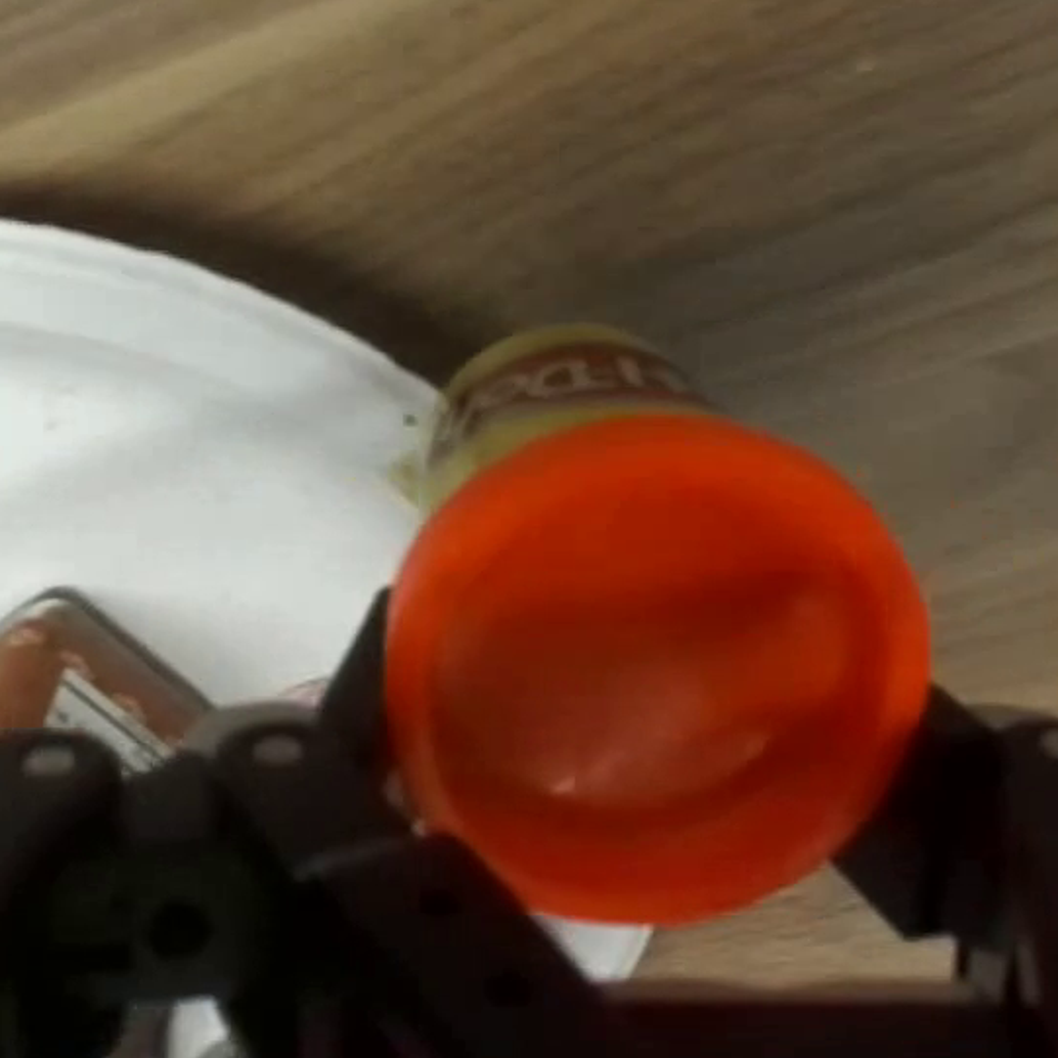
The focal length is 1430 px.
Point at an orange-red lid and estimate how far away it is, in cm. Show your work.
Pixel: (660, 656)
Edge pixels: (423, 518), (870, 812)
Apparent size = √((870 - 423)² + (812 - 518)²) = 535 px
True size ≈ 5.3 cm
Distance = focal length · true size / apparent size = 1430 · 5.3 / 535 = 14.2 cm
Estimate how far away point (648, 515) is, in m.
0.138
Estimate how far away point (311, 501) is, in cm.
22.6
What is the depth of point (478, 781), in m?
0.145
